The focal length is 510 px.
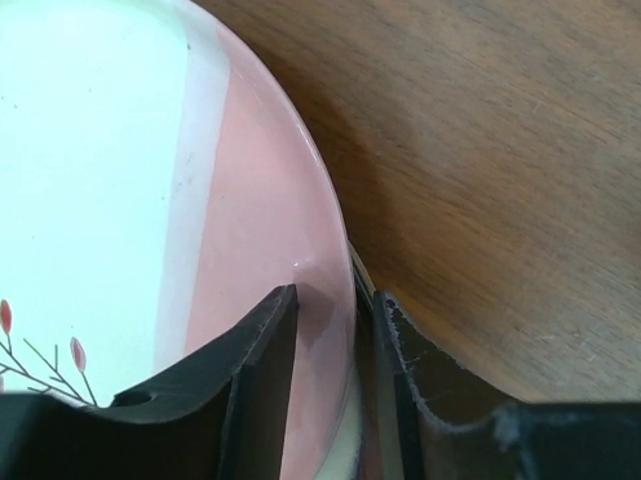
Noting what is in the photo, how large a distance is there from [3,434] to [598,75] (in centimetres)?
17.3

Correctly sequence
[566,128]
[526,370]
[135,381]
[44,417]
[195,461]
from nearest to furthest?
[44,417]
[195,461]
[566,128]
[526,370]
[135,381]

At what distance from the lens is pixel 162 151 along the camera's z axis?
0.605ft

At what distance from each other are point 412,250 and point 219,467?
129 mm

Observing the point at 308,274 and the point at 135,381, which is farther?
the point at 135,381

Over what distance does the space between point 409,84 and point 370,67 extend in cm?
1.5

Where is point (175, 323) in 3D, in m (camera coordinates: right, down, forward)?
(-0.055, 0.031, 0.197)

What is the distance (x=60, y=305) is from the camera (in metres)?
0.21

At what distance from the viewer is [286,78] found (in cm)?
18.9

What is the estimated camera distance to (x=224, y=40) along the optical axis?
15.7 centimetres

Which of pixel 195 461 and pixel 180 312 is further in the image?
pixel 180 312

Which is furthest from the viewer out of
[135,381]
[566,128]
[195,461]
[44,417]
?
[135,381]

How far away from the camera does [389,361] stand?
0.09 meters

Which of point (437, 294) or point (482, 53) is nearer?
point (482, 53)

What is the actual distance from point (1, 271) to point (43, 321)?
2.6cm

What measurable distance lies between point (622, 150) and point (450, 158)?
0.182ft

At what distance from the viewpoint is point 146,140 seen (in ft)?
0.61

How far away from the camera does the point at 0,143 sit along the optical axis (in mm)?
200

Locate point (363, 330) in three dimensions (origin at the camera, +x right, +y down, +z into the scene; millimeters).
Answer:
(15, 32, 178)

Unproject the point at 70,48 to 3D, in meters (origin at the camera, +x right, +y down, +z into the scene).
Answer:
(-0.088, -0.068, 0.180)

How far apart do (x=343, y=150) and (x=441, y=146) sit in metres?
0.04

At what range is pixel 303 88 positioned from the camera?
18.8 centimetres

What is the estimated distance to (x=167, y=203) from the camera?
0.619 ft
